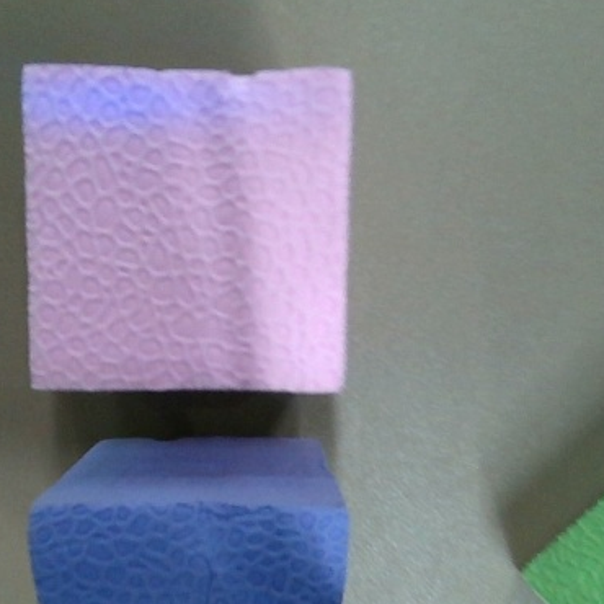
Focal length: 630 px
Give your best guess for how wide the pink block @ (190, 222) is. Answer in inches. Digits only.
2.4
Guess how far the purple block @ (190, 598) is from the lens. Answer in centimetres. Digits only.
11.2
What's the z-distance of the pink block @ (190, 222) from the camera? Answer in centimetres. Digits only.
11.7
